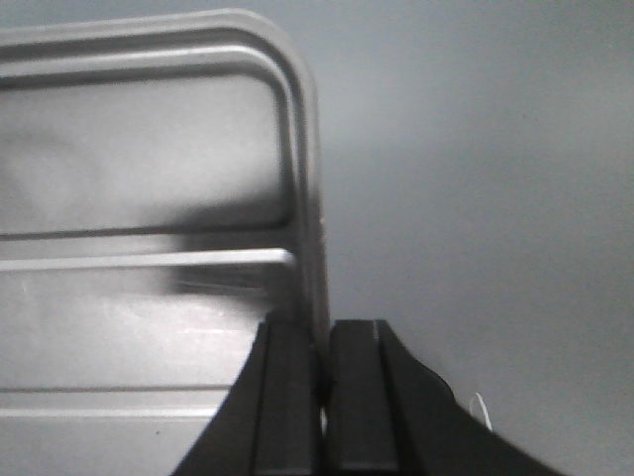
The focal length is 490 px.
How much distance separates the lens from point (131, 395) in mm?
151

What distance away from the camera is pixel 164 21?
10.8 centimetres

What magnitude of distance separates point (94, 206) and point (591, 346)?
1081mm

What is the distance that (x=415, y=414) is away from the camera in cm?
7.5

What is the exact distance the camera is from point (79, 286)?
0.140 metres

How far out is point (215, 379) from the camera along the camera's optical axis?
0.490ft

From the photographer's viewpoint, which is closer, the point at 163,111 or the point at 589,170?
the point at 163,111

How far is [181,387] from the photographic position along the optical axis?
0.494 ft

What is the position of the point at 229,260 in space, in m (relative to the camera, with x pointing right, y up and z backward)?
(-0.023, -0.010, -0.131)

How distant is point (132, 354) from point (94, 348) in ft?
0.036

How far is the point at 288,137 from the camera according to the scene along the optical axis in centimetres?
12.4

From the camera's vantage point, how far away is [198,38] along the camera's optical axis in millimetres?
111

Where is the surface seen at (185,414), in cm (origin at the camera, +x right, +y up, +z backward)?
(-4.1, -5.9, -15.2)

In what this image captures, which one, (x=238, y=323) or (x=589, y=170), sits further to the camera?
(x=589, y=170)

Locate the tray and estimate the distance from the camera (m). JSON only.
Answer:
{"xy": [140, 258], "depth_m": 0.135}

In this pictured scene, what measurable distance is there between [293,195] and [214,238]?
0.024 metres

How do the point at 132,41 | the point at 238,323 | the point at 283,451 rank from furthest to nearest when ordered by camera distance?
the point at 238,323 > the point at 132,41 > the point at 283,451

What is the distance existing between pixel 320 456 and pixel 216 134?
3.25 inches
